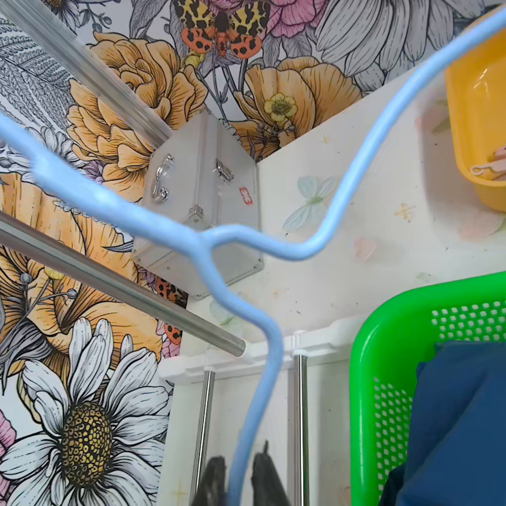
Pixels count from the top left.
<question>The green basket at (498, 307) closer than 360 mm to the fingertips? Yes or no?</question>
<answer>Yes</answer>
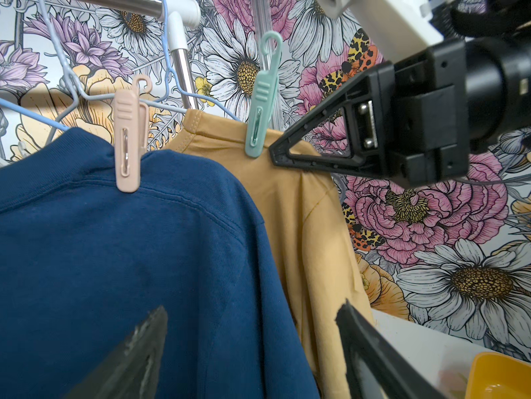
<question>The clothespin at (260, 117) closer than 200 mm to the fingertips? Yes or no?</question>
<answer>Yes</answer>
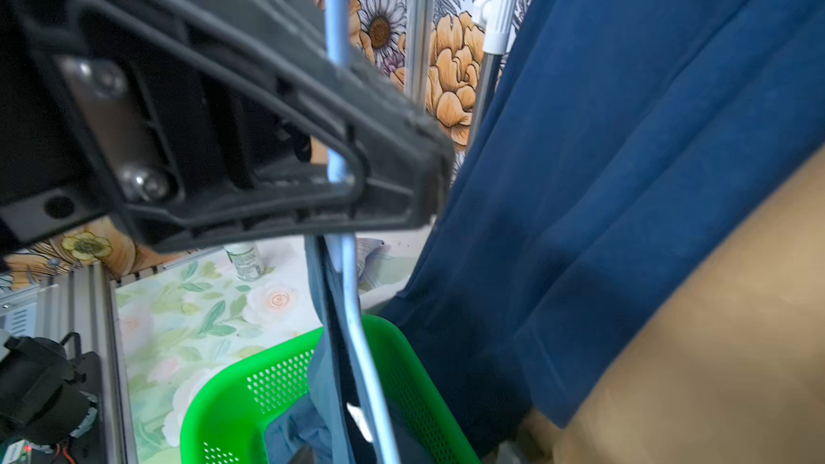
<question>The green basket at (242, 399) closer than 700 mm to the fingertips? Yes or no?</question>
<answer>Yes</answer>
